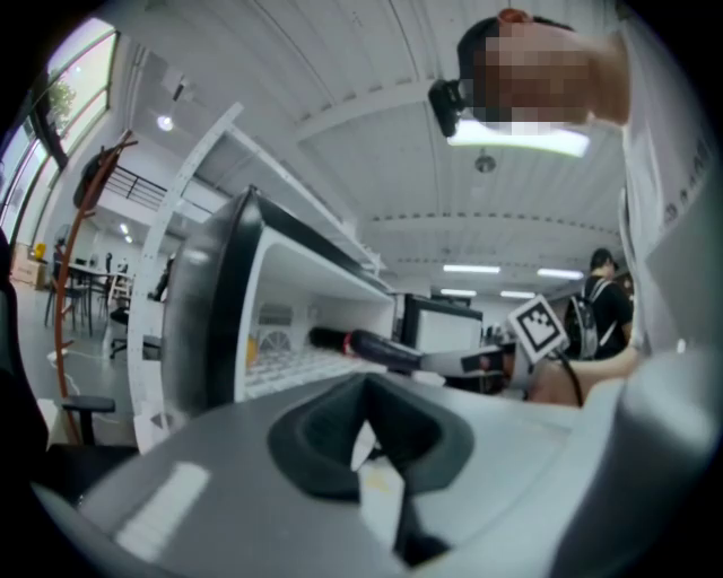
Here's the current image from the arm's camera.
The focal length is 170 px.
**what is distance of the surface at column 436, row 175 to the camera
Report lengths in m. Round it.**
1.71 m

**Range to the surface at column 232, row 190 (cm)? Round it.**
88 cm

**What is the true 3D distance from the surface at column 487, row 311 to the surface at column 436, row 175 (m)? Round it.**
5.52 m

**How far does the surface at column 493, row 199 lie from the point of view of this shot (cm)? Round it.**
180 cm

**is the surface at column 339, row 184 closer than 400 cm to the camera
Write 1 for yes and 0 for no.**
1

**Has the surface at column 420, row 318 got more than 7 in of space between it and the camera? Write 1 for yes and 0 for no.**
1

